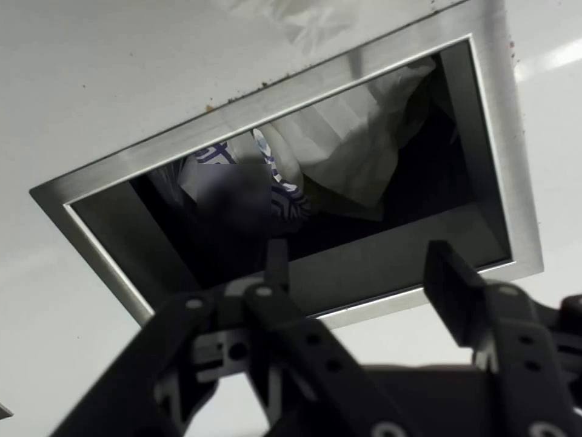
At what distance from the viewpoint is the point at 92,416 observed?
7.9cm

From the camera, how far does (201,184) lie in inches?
19.47

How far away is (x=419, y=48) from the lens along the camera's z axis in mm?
229

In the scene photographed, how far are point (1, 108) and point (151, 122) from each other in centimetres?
8.7

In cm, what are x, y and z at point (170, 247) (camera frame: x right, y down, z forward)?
(-10.9, 2.6, 39.5)

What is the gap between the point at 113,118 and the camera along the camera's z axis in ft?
0.831

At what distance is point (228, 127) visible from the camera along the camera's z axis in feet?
0.830

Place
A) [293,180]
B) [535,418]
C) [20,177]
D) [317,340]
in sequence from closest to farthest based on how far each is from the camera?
[535,418], [317,340], [20,177], [293,180]

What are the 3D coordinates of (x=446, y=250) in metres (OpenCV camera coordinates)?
(0.053, 0.011, 0.155)

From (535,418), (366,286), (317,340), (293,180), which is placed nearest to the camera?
(535,418)

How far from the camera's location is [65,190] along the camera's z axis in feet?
0.919

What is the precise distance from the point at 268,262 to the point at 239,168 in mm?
368

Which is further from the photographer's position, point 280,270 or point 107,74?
point 107,74

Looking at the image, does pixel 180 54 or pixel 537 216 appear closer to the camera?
pixel 180 54

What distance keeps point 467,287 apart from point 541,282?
0.748 feet

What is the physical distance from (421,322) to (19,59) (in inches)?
12.51

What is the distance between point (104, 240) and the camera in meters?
0.313

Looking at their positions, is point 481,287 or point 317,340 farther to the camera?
point 481,287

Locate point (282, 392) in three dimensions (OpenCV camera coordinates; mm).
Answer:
(-2, 40, 102)

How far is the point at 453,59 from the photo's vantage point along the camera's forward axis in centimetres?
24.8

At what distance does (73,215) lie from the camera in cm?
29.1

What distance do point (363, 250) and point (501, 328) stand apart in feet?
0.897

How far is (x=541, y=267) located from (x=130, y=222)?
301 mm
